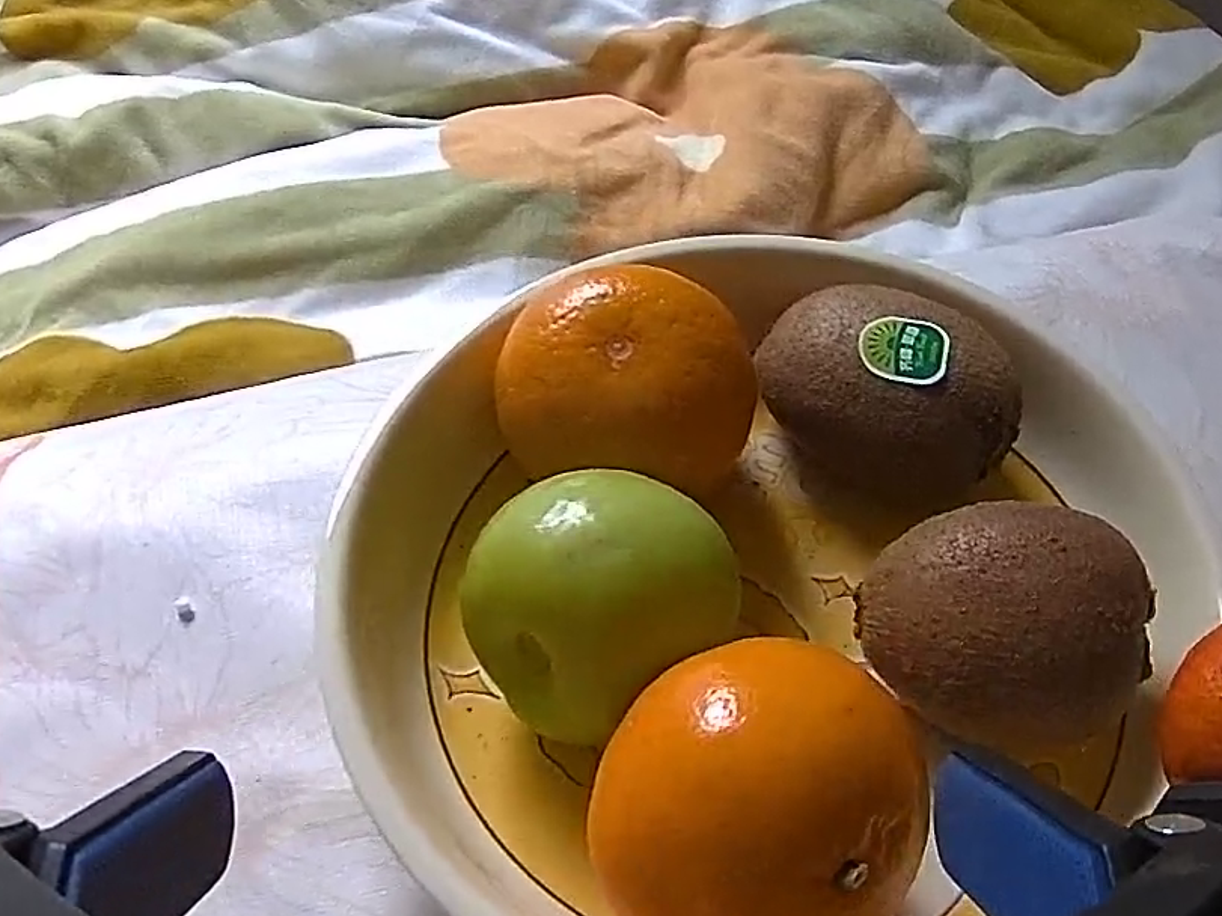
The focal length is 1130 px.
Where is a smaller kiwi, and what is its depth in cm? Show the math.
Position in the image: (880, 436)
Edge pixels: (854, 489), (919, 296)
Apparent size = sqrt((919 - 854)^2 + (489 - 296)^2) = 204 px
Real size: about 4.9 cm
Distance = focal length * real size / apparent size = 1130 * 4.9 / 204 = 27.1 cm
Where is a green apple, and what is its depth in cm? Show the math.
Position in the image: (603, 573)
Edge pixels: (489, 677), (698, 504)
Apparent size = sqrt((698 - 489)^2 + (677 - 504)^2) = 271 px
Real size: about 5.2 cm
Distance = focal length * real size / apparent size = 1130 * 5.2 / 271 = 21.7 cm
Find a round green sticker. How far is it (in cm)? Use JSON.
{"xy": [897, 348], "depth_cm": 24.9}
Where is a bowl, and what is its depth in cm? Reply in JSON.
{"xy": [478, 803], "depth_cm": 22.4}
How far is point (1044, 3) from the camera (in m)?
0.728
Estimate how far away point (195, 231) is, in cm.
59.0
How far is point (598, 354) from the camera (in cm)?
23.9
